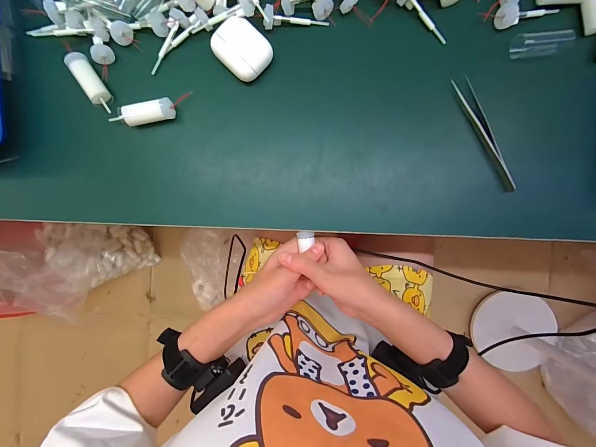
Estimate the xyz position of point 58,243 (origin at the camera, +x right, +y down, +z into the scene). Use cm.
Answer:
(-81.6, 6.9, 92.6)

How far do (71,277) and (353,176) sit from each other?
0.98m

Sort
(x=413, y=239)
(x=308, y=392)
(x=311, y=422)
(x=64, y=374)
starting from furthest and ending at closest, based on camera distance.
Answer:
(x=64, y=374)
(x=413, y=239)
(x=308, y=392)
(x=311, y=422)

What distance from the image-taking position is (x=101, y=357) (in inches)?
43.23

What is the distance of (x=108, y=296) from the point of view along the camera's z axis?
3.499 feet

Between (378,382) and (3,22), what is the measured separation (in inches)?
20.70

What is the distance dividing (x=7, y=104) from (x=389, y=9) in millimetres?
428

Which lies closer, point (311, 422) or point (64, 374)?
point (311, 422)

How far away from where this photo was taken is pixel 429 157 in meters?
0.29

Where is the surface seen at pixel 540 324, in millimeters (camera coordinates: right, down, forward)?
(911, 380, 1022)

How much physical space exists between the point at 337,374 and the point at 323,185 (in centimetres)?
20.0

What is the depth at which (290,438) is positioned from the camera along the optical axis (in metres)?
0.18

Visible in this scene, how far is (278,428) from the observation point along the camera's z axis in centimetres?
18.8

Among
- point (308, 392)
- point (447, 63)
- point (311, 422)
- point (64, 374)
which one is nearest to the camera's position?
point (311, 422)

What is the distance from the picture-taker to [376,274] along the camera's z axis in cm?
50.6

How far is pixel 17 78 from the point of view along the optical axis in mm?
296

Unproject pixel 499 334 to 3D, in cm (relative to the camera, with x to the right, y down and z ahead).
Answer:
(79.1, 43.5, 106.7)

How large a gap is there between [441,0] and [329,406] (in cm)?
40.0

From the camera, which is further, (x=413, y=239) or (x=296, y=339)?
(x=413, y=239)

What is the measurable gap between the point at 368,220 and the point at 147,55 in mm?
299

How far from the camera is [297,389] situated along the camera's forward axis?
229mm

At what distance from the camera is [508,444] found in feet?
0.84

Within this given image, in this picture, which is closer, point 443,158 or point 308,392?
point 308,392
